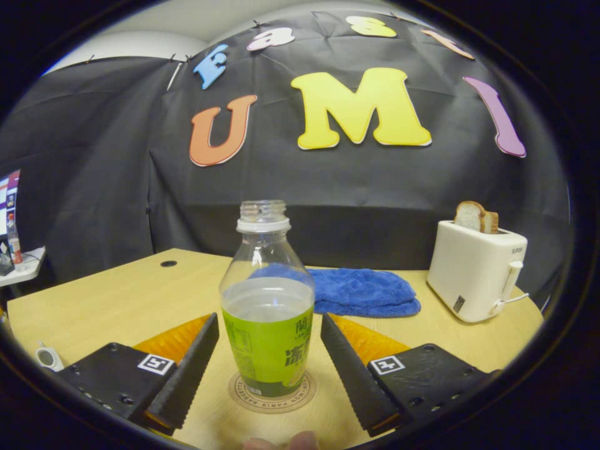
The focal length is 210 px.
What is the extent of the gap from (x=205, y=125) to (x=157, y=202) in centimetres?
49.7

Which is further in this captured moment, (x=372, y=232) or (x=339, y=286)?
(x=372, y=232)

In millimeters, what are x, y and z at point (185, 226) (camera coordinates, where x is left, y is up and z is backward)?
(488, -5, -754)

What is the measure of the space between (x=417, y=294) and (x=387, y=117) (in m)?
0.492

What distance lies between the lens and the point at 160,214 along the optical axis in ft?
2.661

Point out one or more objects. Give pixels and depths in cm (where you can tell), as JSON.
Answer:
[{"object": "crumpled blue cloth", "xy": [364, 290], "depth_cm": 35.6}, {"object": "round printed coaster", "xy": [272, 405]}, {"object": "white toaster", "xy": [475, 268]}]

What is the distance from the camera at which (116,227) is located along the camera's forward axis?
0.676 meters

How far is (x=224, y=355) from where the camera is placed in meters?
0.196

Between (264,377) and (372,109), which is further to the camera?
(372,109)

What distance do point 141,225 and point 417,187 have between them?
116.9 cm

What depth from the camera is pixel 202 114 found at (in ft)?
2.193

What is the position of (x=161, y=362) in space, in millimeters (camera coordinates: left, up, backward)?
(58, -70, -51)

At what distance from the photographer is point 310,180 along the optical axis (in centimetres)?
52.4

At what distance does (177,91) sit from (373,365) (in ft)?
4.503

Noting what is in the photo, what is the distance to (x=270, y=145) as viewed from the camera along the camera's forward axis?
563 mm

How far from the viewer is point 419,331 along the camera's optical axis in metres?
0.235

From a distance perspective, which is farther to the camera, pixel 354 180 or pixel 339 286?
pixel 354 180

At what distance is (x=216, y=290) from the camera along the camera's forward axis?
0.394 m
